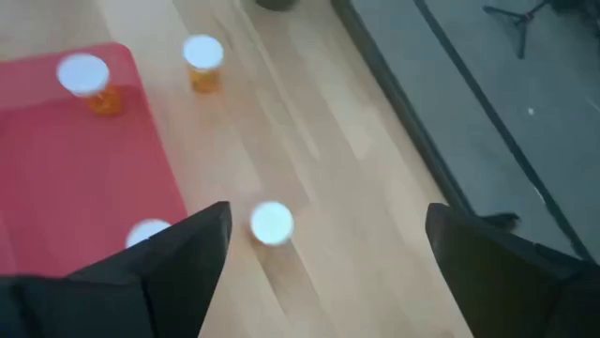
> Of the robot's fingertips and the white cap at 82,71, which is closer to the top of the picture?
the white cap at 82,71
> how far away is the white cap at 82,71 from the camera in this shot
315 mm
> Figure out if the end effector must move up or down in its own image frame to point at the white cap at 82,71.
up
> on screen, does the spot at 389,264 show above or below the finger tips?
below
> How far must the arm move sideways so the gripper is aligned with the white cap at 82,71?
239 mm left
